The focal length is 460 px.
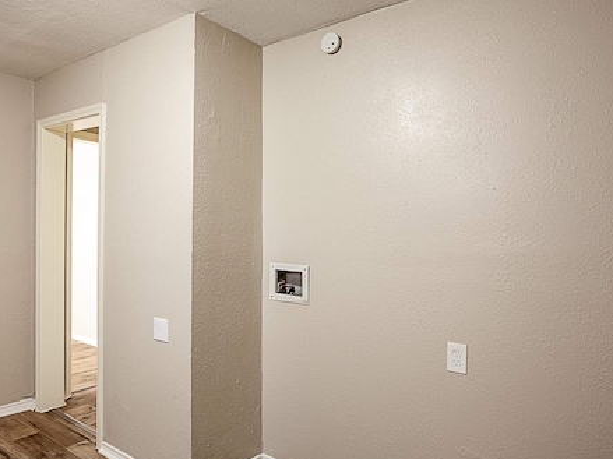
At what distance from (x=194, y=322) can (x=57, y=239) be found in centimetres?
173

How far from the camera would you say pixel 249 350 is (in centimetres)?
265

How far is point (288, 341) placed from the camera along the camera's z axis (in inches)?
103

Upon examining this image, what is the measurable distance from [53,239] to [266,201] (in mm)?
1788

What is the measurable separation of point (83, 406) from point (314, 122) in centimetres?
279

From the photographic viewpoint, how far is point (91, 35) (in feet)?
8.35

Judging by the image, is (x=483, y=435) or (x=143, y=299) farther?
(x=143, y=299)

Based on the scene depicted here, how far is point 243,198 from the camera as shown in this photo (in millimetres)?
2622

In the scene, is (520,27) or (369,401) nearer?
(520,27)

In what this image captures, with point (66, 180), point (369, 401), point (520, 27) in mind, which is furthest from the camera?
point (66, 180)

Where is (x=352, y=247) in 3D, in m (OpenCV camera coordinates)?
(0.23, 0.09, 2.39)

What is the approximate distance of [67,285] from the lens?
11.4 ft

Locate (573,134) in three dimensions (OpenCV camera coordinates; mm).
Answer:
(1017, -365, 1875)

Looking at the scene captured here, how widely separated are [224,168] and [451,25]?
129 cm

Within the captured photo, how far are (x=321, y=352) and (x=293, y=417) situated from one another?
0.44 m

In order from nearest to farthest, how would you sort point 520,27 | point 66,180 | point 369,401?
point 520,27 < point 369,401 < point 66,180

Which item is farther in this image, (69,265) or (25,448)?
(69,265)

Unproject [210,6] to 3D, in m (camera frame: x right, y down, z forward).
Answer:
(-0.48, -1.11, 2.25)

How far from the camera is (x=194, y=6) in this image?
7.37 ft

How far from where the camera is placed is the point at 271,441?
268cm

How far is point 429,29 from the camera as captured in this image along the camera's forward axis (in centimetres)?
219

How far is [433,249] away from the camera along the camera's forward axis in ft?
7.10

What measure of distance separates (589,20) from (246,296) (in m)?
2.00
